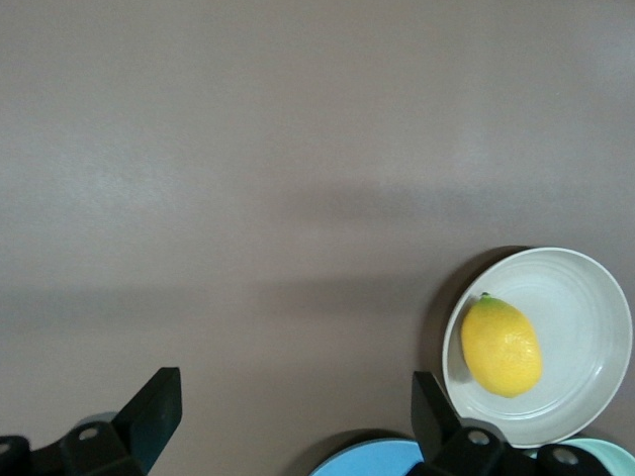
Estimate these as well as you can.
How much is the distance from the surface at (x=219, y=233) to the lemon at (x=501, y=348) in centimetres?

The direct distance between the surface at (x=219, y=233) and the lemon at (x=501, y=348) works out to 25.5 cm.

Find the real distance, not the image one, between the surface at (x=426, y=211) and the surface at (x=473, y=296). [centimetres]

The Euclidean distance from the surface at (x=426, y=211) to the surface at (x=473, y=296) measures 9.1 cm.

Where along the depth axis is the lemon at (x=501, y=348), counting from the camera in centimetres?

The lemon at (x=501, y=348) appears at a camera distance of 31.9 cm.

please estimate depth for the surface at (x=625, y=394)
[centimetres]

Measured from the camera, the surface at (x=625, y=394) is 41.4 cm away.

